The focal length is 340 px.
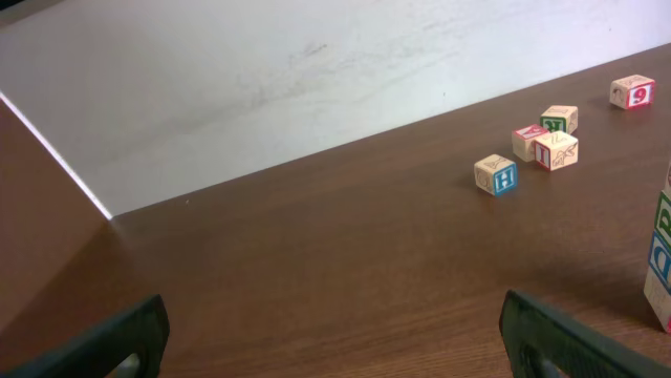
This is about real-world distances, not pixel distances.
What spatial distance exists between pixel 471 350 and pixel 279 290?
19.7cm

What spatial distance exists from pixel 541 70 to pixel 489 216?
1.190 feet

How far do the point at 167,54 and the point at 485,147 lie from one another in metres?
0.51

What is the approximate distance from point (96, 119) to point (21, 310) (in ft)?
1.07

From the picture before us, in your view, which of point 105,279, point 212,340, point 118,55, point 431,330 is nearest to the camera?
point 431,330

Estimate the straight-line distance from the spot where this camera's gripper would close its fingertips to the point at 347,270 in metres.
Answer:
0.26

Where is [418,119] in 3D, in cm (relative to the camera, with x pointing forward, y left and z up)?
(60.6, -14.7, 12.6)

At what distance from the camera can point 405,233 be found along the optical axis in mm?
371

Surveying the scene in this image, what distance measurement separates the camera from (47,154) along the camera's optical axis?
2.054 ft

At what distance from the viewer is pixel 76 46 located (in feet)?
1.78

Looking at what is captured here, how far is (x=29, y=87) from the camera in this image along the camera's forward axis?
575mm

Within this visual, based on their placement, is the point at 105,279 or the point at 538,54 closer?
the point at 105,279

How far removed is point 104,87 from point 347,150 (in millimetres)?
430

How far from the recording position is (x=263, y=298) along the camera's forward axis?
1.176ft

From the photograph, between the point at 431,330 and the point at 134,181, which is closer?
the point at 431,330

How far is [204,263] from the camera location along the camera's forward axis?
452mm

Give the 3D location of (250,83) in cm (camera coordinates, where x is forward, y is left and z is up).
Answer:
(57.2, 14.5, 17.9)

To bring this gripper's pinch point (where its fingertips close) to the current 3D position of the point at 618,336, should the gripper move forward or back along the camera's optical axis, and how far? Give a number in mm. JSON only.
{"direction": "forward", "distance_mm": 125}

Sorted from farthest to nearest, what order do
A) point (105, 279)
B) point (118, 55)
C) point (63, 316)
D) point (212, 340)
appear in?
point (118, 55) → point (105, 279) → point (63, 316) → point (212, 340)

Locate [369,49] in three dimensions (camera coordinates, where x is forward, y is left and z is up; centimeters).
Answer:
(54.6, -5.3, 22.5)

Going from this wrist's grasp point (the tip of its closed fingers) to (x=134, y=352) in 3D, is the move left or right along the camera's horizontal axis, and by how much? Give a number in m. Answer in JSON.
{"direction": "left", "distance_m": 0.047}

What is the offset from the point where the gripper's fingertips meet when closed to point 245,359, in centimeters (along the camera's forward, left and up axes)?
(20.5, 7.9, -11.7)

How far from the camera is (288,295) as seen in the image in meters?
0.35

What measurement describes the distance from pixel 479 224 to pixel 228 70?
0.45 metres

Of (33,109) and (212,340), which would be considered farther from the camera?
(33,109)

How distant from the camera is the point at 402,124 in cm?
61.2

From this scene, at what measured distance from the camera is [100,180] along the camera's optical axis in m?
0.67
